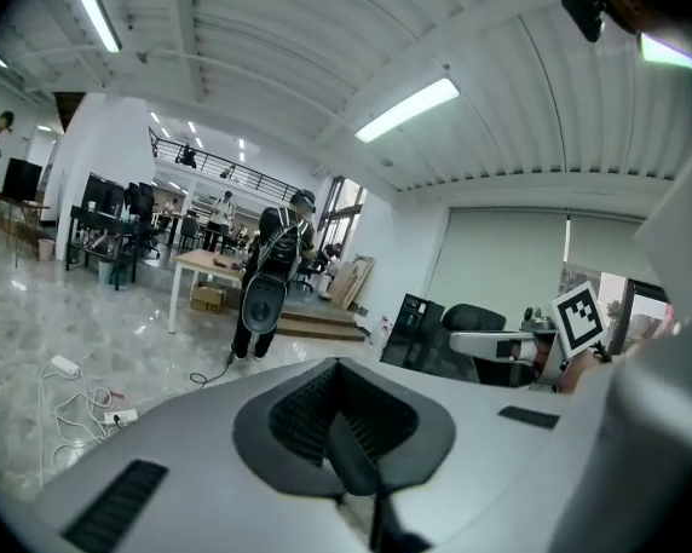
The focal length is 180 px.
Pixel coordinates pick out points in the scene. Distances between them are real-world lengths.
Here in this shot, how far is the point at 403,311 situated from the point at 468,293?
101.4 cm

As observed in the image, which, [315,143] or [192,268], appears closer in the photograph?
[192,268]

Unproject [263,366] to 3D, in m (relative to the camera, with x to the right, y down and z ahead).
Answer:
(-0.800, 0.888, 1.598)

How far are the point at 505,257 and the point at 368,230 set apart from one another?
2.861 meters

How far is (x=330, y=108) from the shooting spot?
5.752 ft

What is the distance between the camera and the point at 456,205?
8.754 ft

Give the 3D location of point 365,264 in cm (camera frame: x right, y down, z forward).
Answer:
(43.5, -26.2, 395.4)

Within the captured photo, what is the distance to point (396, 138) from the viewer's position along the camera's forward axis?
2.048 meters

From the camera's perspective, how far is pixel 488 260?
7.265ft

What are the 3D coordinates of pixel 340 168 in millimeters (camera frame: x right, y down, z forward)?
(-77, -1853, 2860)

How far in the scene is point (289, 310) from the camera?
280.7cm

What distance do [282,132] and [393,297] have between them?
10.746 feet

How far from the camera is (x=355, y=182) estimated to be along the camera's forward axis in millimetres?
3087

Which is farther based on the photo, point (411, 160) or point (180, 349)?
point (411, 160)

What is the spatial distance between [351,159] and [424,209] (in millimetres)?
1574

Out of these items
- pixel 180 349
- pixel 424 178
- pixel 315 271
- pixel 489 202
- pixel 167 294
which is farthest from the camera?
pixel 315 271

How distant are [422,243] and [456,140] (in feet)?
5.392

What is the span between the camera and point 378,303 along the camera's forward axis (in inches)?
136.78

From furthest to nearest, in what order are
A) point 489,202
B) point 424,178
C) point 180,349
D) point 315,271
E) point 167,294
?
point 315,271 > point 424,178 > point 489,202 > point 167,294 > point 180,349

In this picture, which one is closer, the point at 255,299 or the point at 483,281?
the point at 255,299

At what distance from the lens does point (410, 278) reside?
3.015 metres

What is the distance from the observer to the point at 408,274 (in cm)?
308.3

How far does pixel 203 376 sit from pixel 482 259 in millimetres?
3419
